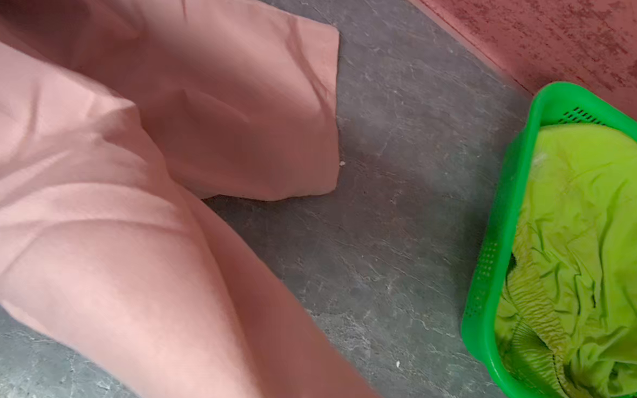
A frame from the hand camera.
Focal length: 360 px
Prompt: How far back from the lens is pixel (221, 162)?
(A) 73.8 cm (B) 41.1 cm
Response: B

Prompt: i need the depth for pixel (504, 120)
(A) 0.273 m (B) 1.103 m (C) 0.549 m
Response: C

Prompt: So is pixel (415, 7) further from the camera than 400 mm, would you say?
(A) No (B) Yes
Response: B

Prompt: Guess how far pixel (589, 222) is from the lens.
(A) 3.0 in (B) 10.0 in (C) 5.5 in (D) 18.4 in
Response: D

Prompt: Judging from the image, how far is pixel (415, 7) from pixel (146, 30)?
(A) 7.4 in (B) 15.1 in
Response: B

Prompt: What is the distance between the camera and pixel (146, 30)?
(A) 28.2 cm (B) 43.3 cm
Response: B

